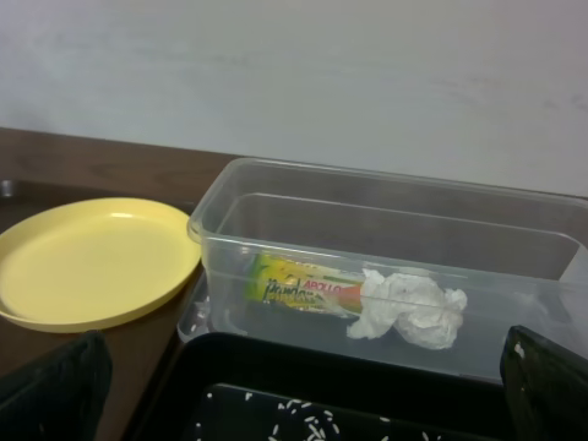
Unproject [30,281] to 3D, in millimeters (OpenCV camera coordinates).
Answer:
(-226, 52, 340)

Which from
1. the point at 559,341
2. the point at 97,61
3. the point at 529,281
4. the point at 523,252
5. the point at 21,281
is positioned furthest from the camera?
the point at 97,61

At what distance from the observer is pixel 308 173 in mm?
348

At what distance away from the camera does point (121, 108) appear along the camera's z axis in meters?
0.613

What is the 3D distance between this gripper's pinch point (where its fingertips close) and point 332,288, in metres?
0.170

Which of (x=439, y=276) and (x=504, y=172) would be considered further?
(x=504, y=172)

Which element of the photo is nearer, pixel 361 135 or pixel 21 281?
pixel 21 281

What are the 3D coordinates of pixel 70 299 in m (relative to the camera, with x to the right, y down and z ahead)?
(-0.183, 0.065, 0.326)

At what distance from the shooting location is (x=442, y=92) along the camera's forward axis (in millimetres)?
546

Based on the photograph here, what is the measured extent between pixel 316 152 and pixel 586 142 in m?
0.384

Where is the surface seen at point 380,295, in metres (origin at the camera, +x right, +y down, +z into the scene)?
(0.057, 0.049, 0.260)

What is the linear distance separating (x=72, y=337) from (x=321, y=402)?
18.7 cm

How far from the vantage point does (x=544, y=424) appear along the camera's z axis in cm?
7.7

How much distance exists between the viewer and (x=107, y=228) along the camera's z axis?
16.27 inches

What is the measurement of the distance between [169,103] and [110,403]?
46.0 centimetres

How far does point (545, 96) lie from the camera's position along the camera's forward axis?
0.532 metres

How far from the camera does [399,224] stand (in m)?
0.363

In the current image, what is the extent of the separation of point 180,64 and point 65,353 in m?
0.561

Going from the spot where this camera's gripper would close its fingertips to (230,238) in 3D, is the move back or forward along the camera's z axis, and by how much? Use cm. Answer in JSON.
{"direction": "forward", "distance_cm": 15.4}

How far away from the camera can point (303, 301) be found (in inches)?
10.76

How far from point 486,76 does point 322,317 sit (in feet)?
1.429

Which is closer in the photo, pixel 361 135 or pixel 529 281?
pixel 529 281

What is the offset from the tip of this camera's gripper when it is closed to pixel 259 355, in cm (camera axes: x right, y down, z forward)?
(-2.4, 5.4, 16.7)

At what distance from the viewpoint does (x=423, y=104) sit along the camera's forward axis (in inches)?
21.92

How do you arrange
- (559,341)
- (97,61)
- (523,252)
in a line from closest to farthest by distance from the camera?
(559,341), (523,252), (97,61)

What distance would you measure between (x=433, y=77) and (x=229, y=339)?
0.454 meters

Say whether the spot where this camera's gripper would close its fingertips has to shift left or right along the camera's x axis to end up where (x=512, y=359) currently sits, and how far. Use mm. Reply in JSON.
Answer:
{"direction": "right", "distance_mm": 48}
